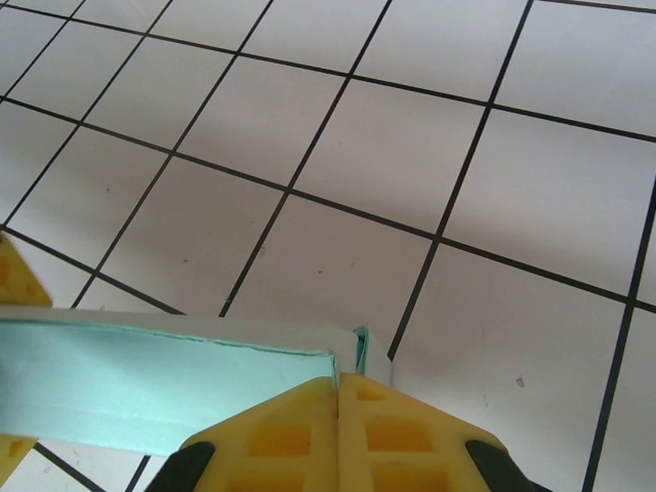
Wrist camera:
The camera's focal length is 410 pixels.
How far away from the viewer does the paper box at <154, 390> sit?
Maybe 12.1 cm.

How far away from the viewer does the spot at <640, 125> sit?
Maybe 23.5 cm.

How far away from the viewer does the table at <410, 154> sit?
Maybe 25.8 cm.

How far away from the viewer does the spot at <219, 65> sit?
Maybe 32.3 cm.

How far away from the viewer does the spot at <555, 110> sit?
Maybe 25.0 cm.

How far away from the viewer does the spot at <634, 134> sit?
Maybe 23.3 cm.

